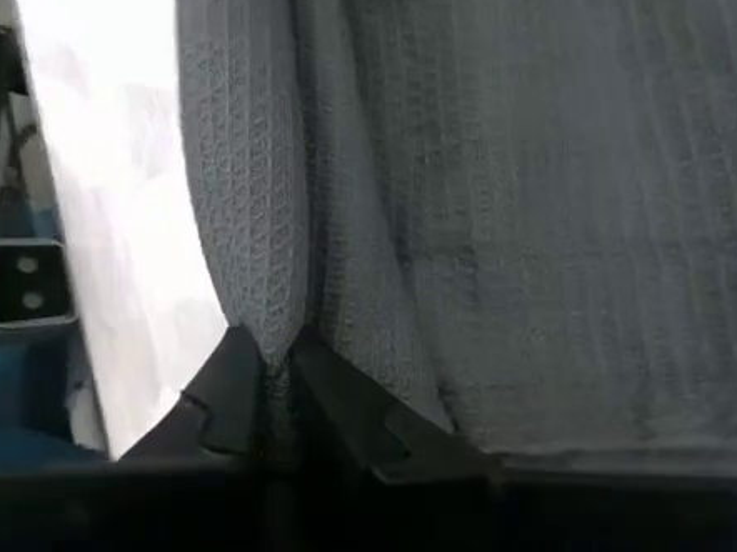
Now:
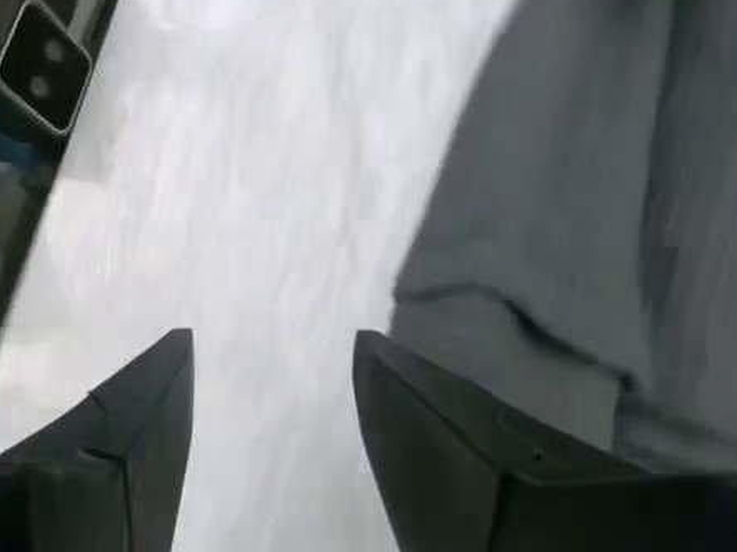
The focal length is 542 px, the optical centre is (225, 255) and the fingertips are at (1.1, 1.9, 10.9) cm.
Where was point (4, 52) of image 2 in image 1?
out of view
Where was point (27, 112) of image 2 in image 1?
[38, 325]
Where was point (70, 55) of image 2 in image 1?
[43, 256]
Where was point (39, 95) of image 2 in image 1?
[36, 307]
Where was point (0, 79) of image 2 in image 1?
[1, 323]
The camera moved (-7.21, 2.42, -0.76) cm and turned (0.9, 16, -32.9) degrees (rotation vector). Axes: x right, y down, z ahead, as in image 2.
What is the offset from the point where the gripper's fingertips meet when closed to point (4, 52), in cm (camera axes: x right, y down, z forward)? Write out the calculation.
Same point in image 1: out of view, so can't triangulate
Estimated depth: about 21.0 cm
Right of the camera = (x - centre x) * depth / focal length = (4 - 225) * 21.0 / 542 = -8.6 cm
Down from the camera = (y - centre y) * depth / focal length = (52 - 255) * 21.0 / 542 = -7.9 cm
From the fingertips = (right, down, depth) - fingertips = (-8.6, -7.9, 21.0) - (1.1, 1.9, 10.9) = (-9.7, -9.8, 10.1) cm
Would the fingertips close on that exact spot? no
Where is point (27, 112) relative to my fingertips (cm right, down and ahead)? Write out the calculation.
Same point in image 1: (38, 325)
Lens distortion: small
Without the rotation = (38, 325) rotated by (-0.9, -16, 32.9) degrees = (-159, 167)
Parallax in x = -159 - 27 = -186 px
Pixels from centre = -159 - 225 = -384 px
Depth = (focal length * move right - pixels from centre * move ahead) / parallax = (542 * (-7.21) - (-384) * (-0.76)) / (-186) = (-3907.82 - 291.84) / (-186) = -4199.66 / (-186) = 22.6 cm
Right of the camera = (x - centre x) * depth / focal length = (27 - 225) * 22.6 / 542 = -8.3 cm
Down from the camera = (y - centre y) * depth / focal length = (112 - 255) * 22.6 / 542 = -6.0 cm
From the fingertips = (right, down, depth) - fingertips = (-8.3, -6.0, 22.6) - (1.1, 1.9, 10.9) = (-9.4, -7.9, 11.7) cm
Would the fingertips close on that exact spot? no
